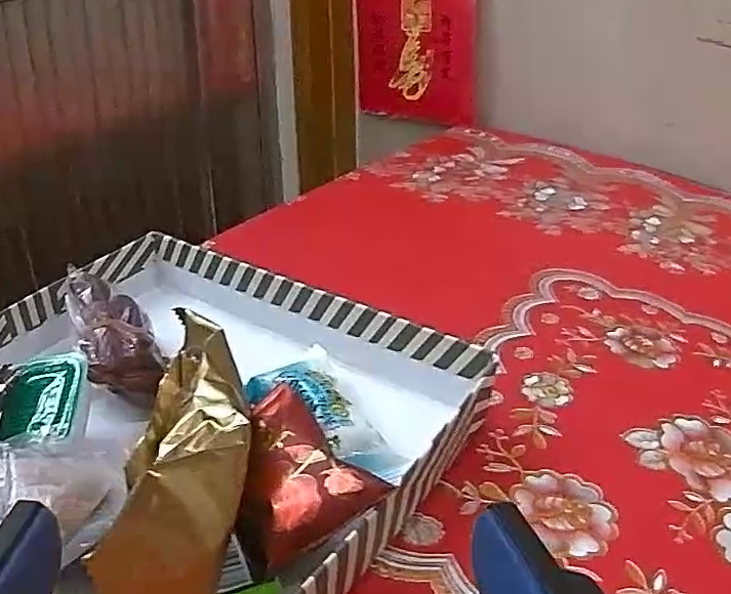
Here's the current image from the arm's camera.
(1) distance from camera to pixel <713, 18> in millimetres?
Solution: 540 millimetres
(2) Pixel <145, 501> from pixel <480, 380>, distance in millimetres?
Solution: 151 millimetres
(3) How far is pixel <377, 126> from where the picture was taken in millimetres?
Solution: 827 millimetres
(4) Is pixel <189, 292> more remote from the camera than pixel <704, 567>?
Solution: yes
